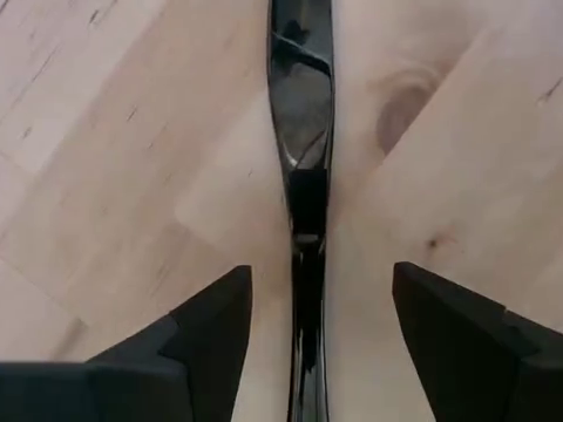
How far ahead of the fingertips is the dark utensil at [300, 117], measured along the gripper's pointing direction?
About 0.027 meters
